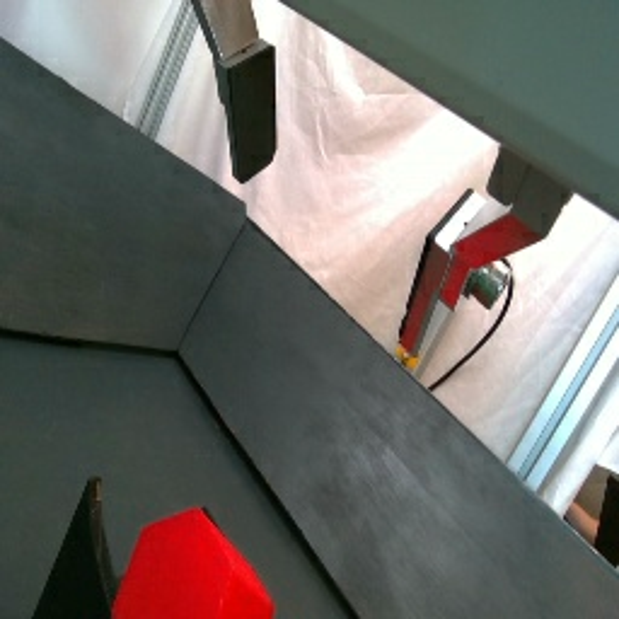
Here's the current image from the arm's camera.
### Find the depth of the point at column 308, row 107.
approximately 72.9 centimetres

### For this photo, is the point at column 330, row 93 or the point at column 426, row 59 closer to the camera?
the point at column 426, row 59

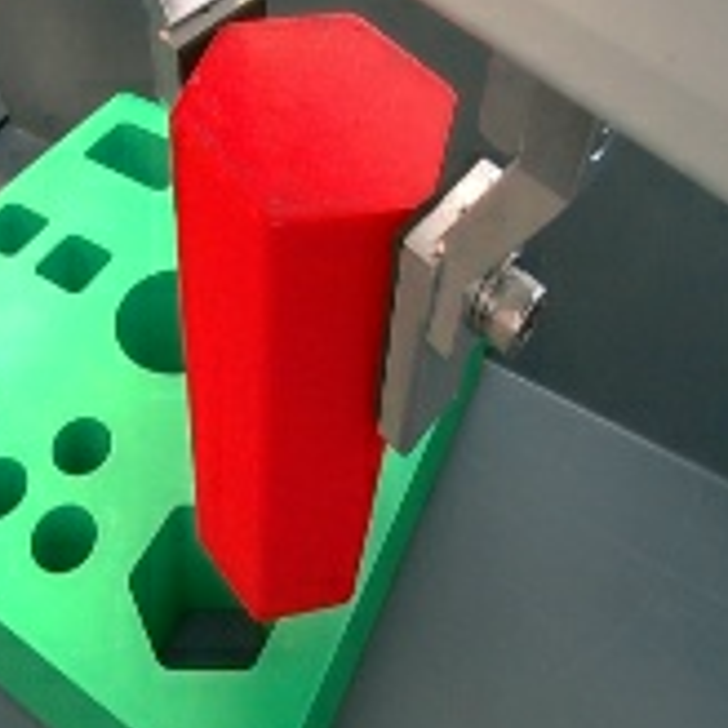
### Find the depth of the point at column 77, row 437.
approximately 25.4 centimetres

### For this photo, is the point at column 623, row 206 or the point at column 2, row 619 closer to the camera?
the point at column 2, row 619

